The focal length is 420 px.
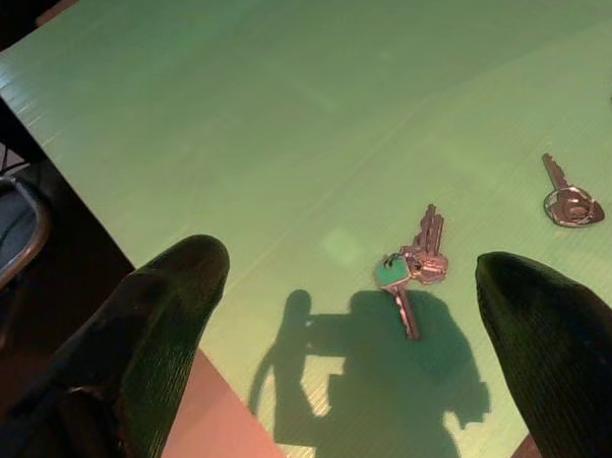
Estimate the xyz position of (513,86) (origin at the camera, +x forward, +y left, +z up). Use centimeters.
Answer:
(27.2, -14.0, 9.6)

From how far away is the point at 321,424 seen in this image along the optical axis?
0.20m

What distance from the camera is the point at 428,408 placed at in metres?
0.19

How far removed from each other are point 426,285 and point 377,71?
0.577ft

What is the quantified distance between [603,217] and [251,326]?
19.8cm

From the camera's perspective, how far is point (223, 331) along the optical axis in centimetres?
23.1

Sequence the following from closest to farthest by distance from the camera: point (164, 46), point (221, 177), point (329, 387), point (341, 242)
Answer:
1. point (329, 387)
2. point (341, 242)
3. point (221, 177)
4. point (164, 46)

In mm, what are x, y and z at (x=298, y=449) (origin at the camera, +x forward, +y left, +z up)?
(195, 4, -105)

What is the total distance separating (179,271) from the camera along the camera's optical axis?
8.2 centimetres

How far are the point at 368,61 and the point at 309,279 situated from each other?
185mm

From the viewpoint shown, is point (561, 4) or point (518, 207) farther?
point (561, 4)

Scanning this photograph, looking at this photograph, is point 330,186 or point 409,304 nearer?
point 409,304

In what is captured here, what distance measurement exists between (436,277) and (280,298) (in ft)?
0.28

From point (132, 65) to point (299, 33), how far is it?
161 mm

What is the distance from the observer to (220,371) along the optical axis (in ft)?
0.73

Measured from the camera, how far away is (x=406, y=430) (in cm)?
18.8

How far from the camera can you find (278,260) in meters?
0.25

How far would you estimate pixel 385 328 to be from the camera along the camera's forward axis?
21.2 centimetres

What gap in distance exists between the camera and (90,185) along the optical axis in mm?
312

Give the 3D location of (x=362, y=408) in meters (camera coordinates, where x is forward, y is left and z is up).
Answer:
(0.197, -0.027, -0.087)

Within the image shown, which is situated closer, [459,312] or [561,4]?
[459,312]

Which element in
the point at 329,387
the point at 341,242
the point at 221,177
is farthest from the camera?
the point at 221,177

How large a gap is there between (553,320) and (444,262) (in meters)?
0.15
